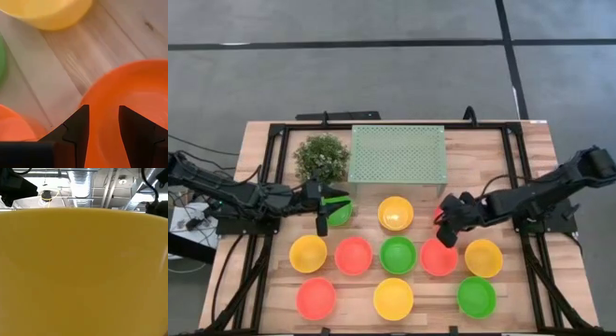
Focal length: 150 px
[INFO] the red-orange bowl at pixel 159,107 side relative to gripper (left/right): Right.
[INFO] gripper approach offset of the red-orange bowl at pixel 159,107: 1.1 inches.
